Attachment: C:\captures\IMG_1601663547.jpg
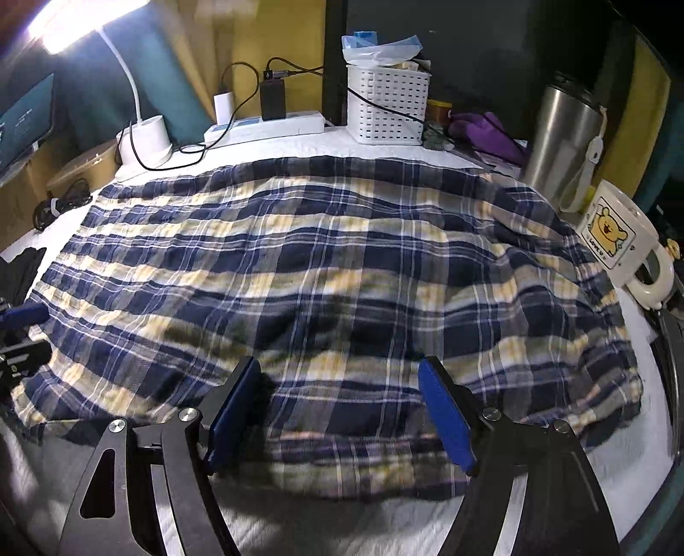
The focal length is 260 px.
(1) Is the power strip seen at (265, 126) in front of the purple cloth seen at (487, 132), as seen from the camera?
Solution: No.
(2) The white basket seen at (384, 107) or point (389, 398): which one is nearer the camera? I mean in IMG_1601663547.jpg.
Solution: Point (389, 398).
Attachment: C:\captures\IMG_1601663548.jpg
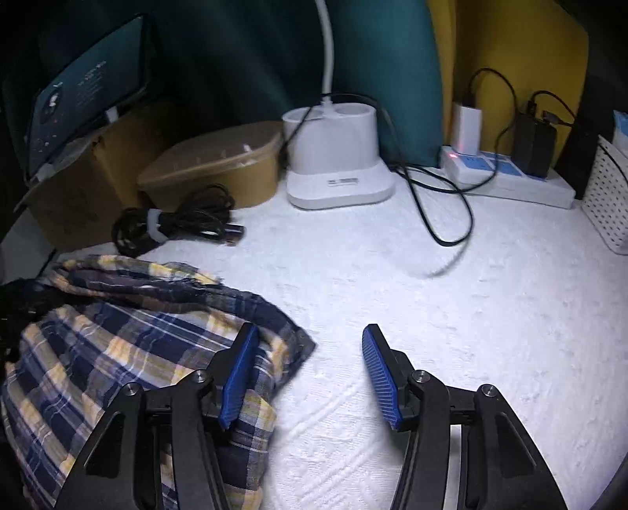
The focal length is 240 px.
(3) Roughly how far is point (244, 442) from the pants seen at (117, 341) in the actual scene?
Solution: 3.6 inches.
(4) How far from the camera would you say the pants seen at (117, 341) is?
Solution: 3.9 inches.
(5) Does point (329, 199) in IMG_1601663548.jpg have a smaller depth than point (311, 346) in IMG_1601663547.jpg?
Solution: No.
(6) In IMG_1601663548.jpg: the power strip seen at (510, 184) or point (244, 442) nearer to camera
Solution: Point (244, 442).
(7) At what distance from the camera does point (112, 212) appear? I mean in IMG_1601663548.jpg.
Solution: 7.8 inches.
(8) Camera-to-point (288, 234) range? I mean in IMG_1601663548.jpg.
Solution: 7.5 inches.
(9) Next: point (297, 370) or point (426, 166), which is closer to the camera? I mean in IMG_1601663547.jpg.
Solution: Point (297, 370).
